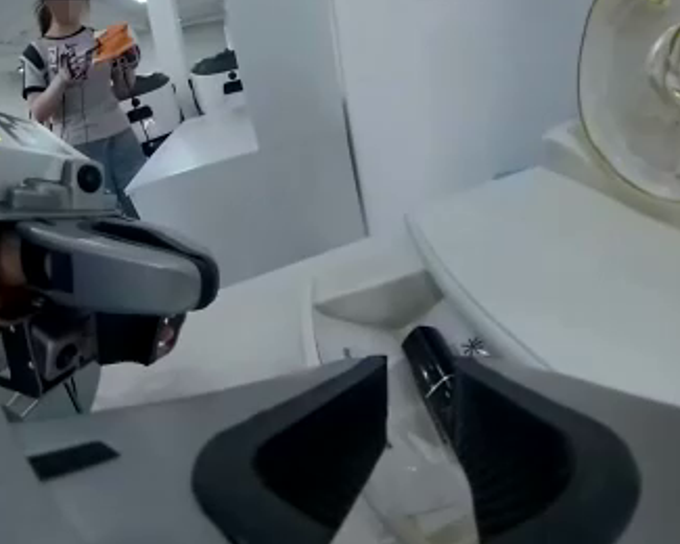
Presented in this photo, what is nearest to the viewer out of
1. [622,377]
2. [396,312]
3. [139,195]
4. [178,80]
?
[622,377]

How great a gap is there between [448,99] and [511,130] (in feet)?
0.386

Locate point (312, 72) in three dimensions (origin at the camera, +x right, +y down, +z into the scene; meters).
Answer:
(-0.087, -0.474, 0.681)

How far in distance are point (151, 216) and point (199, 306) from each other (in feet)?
2.571

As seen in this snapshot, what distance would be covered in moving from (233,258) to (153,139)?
52.06 inches

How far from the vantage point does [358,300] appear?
0.195 meters

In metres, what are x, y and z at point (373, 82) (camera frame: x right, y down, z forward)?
(0.051, -0.362, 0.540)

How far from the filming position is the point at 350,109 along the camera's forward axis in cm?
73.1

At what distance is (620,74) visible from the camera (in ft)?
0.352

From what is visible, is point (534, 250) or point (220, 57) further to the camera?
point (220, 57)

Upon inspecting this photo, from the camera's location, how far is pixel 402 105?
0.467 meters

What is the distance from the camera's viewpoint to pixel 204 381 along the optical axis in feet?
0.826

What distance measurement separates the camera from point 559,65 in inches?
6.88

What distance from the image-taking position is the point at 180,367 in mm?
269

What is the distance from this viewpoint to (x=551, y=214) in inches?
6.48

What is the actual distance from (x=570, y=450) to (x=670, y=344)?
0.086m

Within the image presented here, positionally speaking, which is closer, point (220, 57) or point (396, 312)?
point (396, 312)
